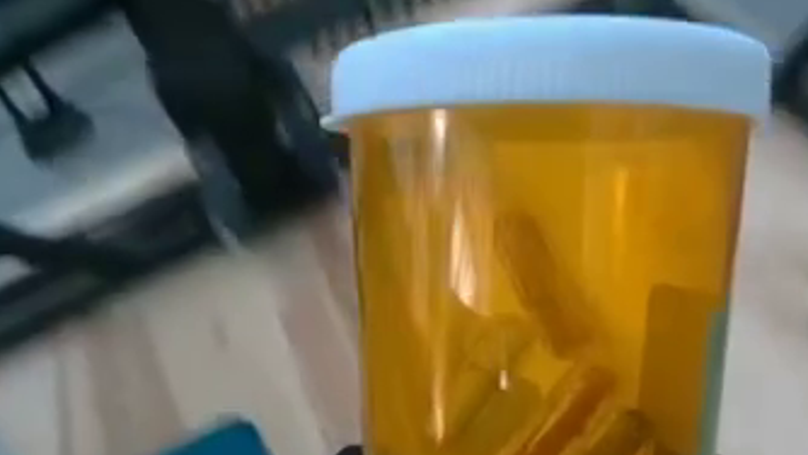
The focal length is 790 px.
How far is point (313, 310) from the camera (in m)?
0.60
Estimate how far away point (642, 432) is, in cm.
7.8
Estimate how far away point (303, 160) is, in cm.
64.4
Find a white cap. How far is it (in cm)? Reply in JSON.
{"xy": [552, 59], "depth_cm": 7.0}
